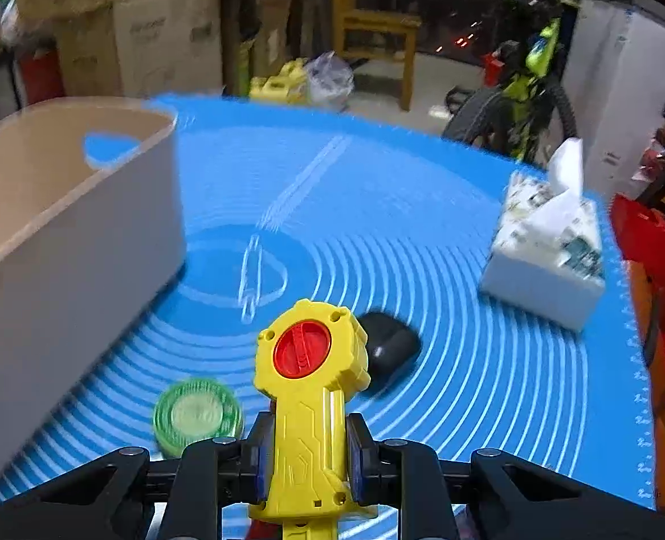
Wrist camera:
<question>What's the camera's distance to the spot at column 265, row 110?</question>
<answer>Roughly 22.4 inches from the viewpoint.</answer>
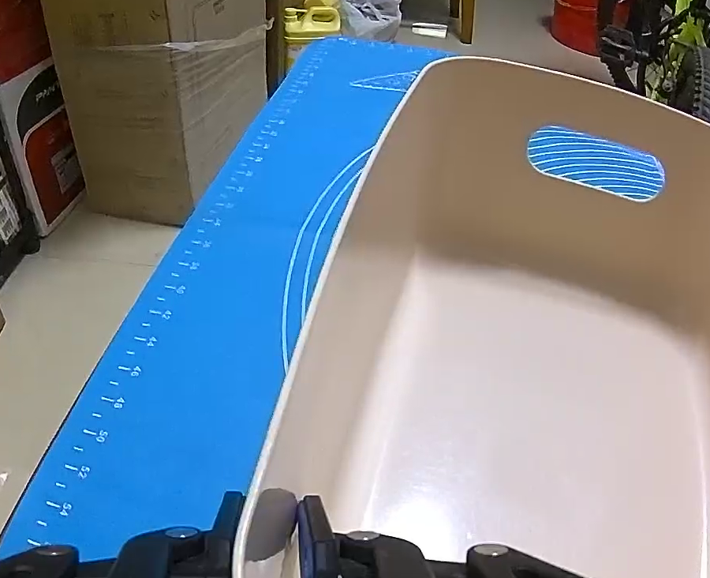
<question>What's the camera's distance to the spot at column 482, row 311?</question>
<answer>Roughly 12.5 inches from the viewpoint.</answer>
